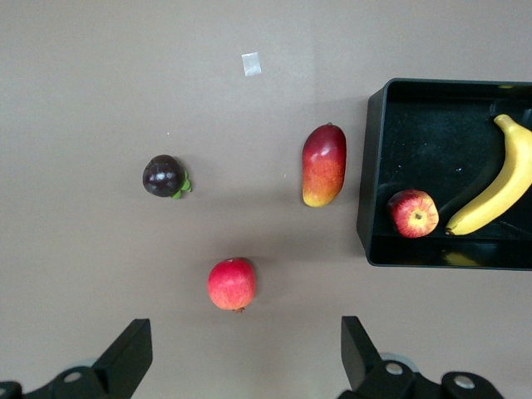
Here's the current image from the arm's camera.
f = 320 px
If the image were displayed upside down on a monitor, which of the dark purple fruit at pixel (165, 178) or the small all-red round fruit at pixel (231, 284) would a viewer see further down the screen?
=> the dark purple fruit
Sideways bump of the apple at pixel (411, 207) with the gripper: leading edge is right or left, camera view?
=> right
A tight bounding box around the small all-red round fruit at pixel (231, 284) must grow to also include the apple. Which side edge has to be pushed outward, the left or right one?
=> right
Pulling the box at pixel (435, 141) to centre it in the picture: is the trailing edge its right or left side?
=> right
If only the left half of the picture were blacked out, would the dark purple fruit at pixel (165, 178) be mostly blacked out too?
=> yes
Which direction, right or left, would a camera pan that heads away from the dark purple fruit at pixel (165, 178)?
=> right
